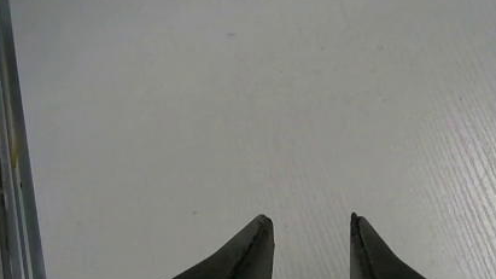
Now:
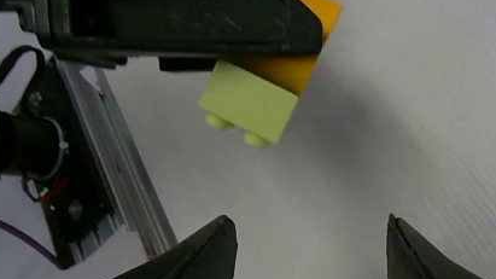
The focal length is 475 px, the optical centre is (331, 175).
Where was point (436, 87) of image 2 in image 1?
[301, 48]
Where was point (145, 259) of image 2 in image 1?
out of view
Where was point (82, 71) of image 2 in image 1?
out of view
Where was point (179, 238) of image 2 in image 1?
[27, 129]
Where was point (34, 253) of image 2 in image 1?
out of view
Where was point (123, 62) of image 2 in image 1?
moved
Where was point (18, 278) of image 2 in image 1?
out of view
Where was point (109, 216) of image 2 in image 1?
out of view
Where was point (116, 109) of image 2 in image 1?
out of view
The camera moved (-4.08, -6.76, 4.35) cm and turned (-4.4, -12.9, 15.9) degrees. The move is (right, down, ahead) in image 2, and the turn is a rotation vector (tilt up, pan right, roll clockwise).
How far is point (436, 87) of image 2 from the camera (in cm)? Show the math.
In image 1: (301, 48)
Lens distortion: small
Corrected for the turn = (301, 48) rotated by (4.4, 12.9, -15.9) degrees = (368, 6)
Shift in y = 6 - 87 = -81 px
Pixels from centre = 6 - 175 = -169 px
Depth = (focal length * move down - pixels from centre * move ahead) / shift = (475 * (-6.76) - (-169) * 4.35) / (-81) = (-3211 - (-735.15)) / (-81) = -2475.85 / (-81) = 30.6 cm
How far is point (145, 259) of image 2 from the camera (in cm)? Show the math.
In image 1: out of view, so can't triangulate
Depth ~ 43.0 cm
